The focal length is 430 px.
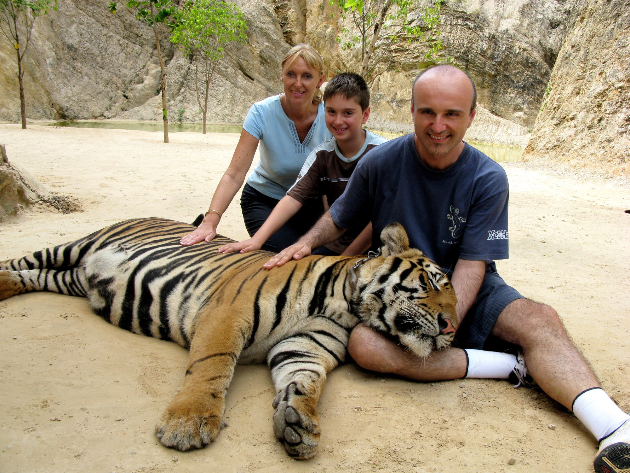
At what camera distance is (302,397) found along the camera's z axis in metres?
1.79

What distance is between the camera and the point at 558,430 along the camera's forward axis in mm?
1788

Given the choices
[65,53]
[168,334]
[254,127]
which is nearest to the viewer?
[168,334]

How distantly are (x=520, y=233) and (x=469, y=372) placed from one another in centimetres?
368

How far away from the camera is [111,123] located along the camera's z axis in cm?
2011

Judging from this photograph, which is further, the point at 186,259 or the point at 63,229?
the point at 63,229

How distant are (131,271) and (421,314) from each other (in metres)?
1.74

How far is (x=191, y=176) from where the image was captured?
308 inches

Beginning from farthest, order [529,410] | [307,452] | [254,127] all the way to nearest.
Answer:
[254,127]
[529,410]
[307,452]

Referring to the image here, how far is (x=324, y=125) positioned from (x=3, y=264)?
8.34ft

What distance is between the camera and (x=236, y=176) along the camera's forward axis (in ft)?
11.1

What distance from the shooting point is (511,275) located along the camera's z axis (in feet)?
12.5

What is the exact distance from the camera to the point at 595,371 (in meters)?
2.22

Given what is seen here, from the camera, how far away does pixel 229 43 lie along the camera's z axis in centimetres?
2434

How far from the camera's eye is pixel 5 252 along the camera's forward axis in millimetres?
3422

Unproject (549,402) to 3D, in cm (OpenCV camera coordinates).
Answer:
(109, 77, 198)

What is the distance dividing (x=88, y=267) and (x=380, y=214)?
1906mm

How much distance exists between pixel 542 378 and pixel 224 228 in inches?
141

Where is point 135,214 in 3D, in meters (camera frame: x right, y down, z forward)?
(-2.06, -0.25, 4.93)

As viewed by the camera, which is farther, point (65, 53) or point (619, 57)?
point (65, 53)

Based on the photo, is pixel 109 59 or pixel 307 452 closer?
pixel 307 452

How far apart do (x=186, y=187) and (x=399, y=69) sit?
1755 cm

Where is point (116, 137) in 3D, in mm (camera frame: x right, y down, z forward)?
(-6142, -3039, 13242)
